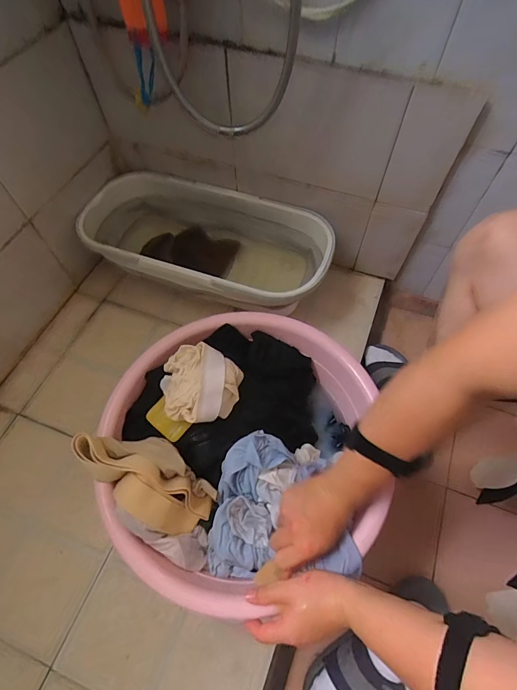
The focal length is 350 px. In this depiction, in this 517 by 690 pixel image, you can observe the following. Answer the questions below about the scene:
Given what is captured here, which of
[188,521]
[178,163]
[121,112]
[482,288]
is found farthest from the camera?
[178,163]

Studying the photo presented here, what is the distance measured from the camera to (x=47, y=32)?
1.983ft

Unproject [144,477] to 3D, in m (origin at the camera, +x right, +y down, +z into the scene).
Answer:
(-0.141, 0.166, 0.431)

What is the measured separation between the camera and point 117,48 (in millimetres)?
569

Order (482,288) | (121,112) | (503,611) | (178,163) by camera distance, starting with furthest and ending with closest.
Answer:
1. (178,163)
2. (121,112)
3. (503,611)
4. (482,288)

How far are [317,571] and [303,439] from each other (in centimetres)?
19.2

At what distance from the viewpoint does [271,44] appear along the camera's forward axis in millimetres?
532

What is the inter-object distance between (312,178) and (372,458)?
543 millimetres

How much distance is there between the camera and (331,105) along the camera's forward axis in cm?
56.9

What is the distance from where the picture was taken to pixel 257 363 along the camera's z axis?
0.562 meters

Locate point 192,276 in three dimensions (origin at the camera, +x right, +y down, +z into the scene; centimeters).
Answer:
(-12.5, -13.0, 68.0)

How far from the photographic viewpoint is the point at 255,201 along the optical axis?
78.4 centimetres

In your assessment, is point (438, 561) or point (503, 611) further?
point (438, 561)

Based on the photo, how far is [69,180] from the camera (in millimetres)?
715

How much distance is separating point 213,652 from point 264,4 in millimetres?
898

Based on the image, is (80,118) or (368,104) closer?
(368,104)

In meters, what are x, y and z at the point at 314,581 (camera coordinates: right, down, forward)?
(0.063, 0.267, 0.382)

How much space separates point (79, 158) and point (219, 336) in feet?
1.572

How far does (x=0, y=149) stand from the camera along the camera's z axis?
1.932 ft

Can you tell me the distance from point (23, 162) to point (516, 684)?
2.927 feet

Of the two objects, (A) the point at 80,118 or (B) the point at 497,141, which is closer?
(B) the point at 497,141

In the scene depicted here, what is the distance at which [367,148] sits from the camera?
2.122ft

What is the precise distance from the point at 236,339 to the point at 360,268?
1.442 ft
